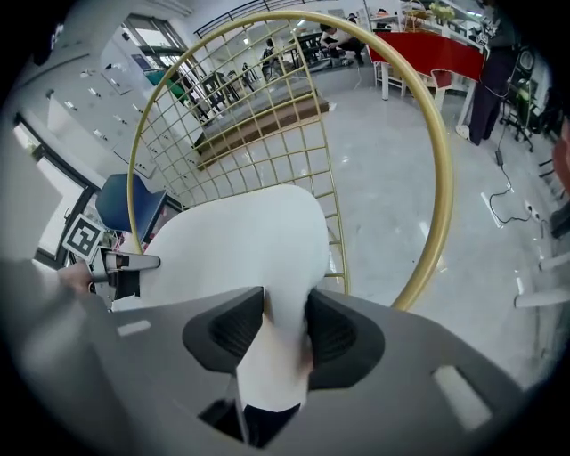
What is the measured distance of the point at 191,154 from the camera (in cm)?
146.2

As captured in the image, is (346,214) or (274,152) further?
(274,152)

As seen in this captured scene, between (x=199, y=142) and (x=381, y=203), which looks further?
(x=199, y=142)

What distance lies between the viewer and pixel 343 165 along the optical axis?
77.6 centimetres

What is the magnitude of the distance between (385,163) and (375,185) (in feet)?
0.664

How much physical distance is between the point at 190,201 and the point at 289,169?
1.151 meters

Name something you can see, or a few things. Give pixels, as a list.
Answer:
- cushion (276, 344)

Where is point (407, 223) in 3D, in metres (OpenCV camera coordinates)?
(0.573, -0.007, 0.504)

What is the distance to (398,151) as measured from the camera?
66.6 centimetres

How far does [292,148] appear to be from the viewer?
1.043m

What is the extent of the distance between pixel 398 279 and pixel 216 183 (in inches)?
61.19

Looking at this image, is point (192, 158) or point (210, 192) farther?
point (192, 158)

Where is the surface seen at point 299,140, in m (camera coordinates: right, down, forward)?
(0.128, -0.735, 1.060)

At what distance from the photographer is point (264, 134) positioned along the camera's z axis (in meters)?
1.320

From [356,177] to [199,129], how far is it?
2.256m

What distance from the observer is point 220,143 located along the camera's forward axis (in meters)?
1.510

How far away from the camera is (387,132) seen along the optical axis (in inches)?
30.14

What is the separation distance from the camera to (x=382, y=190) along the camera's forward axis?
616mm
